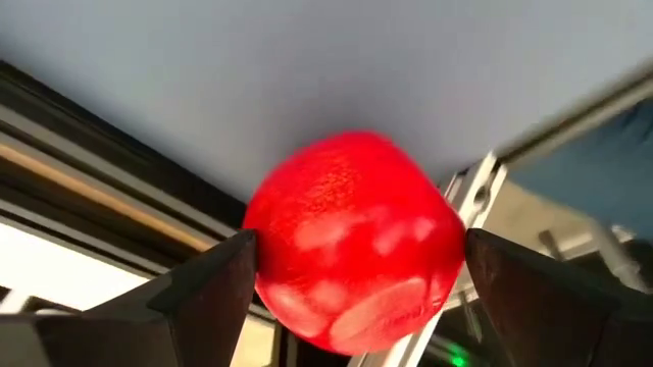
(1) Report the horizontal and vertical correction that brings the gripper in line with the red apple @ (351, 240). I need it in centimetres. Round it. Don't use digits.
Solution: Zero centimetres left; one centimetre up
